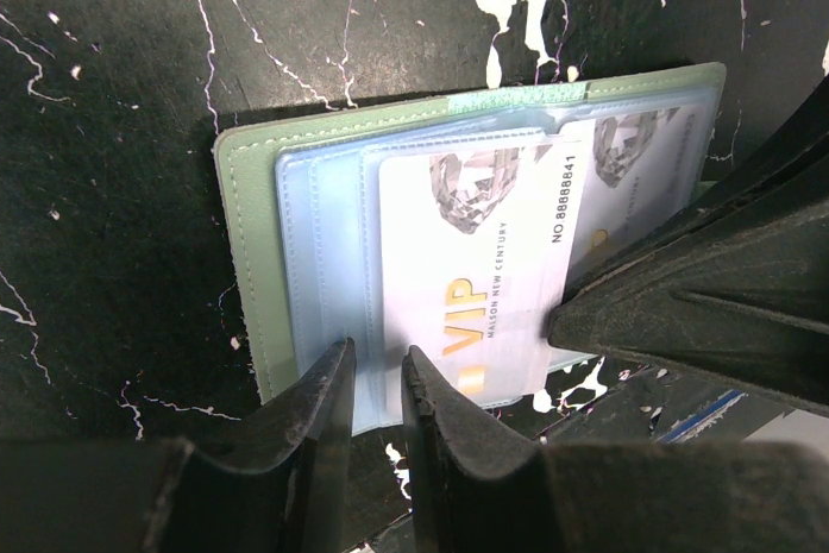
Q1. Where's the pale VIP card seen at 481,205 relative to the claw, left or right?
A1. Right.

